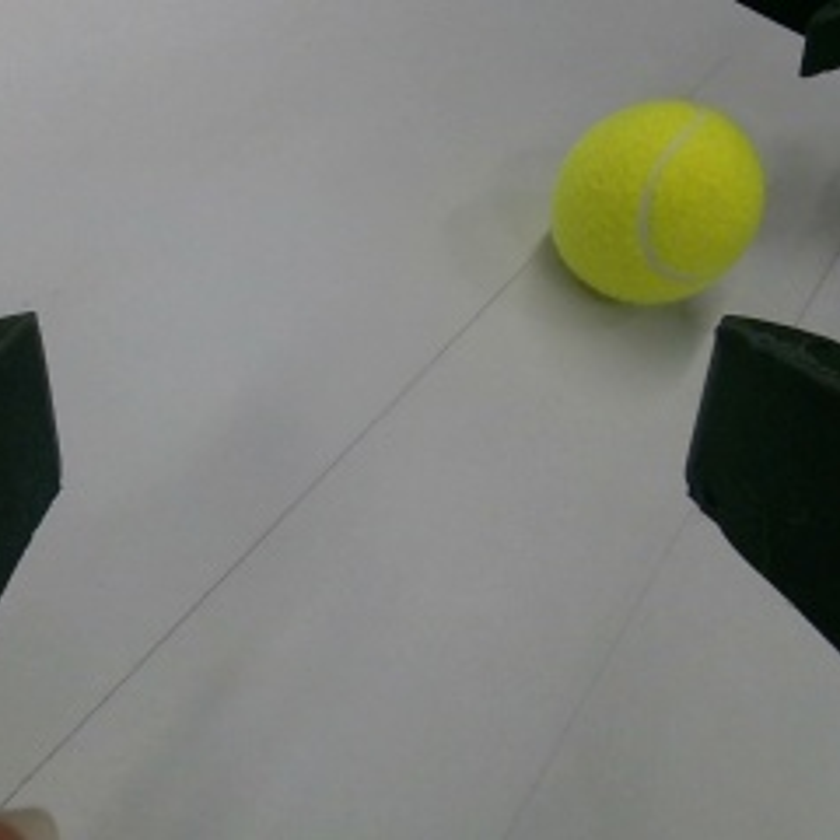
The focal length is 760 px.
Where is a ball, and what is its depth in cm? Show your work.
Pixel: (656, 201)
Edges: (551, 201), (764, 201)
Span in the image = 764 - 551 = 213 px
Real span: about 6.5 cm
Distance from the camera = focal length * real span / span in the image = 760 * 6.5 / 213 = 23.2 cm
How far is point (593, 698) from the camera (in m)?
0.201
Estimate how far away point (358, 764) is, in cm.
18.1
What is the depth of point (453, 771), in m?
0.184
